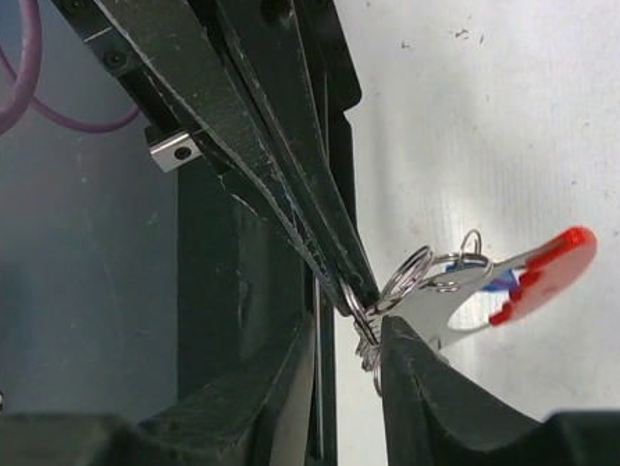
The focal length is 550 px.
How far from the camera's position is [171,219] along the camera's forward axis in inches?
20.12

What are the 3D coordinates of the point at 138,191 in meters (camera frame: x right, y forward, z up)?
(-0.163, 0.541, 0.039)

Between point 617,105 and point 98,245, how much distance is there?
475 millimetres

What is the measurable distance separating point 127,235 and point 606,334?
1.395ft

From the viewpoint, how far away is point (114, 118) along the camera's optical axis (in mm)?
575

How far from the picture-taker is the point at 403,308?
16.0 cm

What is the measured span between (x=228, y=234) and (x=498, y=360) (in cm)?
24.5

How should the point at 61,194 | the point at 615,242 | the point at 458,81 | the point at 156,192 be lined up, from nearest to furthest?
the point at 615,242 → the point at 458,81 → the point at 156,192 → the point at 61,194

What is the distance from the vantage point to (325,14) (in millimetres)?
177

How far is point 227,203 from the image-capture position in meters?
0.478

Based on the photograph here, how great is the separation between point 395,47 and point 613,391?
0.278m

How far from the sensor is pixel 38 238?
0.618 metres

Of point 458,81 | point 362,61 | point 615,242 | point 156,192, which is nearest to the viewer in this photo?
point 615,242

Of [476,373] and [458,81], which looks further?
[458,81]

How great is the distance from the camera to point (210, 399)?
87mm

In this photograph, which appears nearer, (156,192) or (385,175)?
(385,175)

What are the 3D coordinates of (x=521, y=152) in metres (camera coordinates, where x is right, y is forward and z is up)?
(0.138, 0.347, 0.052)

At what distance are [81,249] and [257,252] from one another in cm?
22.6

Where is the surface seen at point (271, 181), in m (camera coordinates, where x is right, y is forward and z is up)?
(-0.010, 0.147, 0.013)

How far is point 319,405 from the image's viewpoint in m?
0.409

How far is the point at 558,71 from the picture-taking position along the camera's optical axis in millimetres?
341

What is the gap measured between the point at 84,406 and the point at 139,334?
10.5 cm

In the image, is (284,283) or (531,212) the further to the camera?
(284,283)
